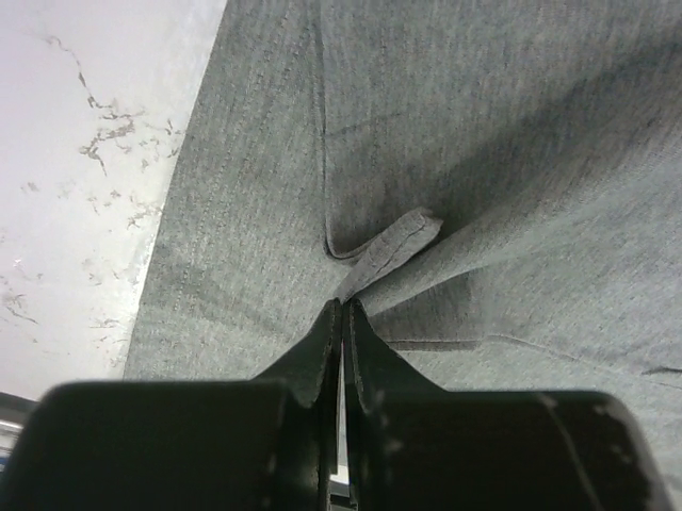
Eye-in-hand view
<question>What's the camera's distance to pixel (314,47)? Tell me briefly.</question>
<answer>The distance between the lens and pixel (314,47) is 11.6 cm.</answer>
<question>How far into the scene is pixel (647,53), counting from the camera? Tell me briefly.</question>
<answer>Measured from the camera, pixel (647,53) is 11.2 cm away.</answer>
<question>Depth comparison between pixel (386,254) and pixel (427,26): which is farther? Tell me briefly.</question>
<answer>Of pixel (386,254) and pixel (427,26), the more distant from the viewpoint is pixel (386,254).</answer>
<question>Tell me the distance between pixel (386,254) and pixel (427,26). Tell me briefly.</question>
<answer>Taking depth into account, pixel (386,254) and pixel (427,26) are 7.5 cm apart.</answer>
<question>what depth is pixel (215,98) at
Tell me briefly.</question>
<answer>From where the picture was taken, pixel (215,98) is about 12.7 cm away.</answer>
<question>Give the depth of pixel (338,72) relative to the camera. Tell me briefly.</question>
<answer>Relative to the camera, pixel (338,72) sits at a depth of 12.0 cm.</answer>
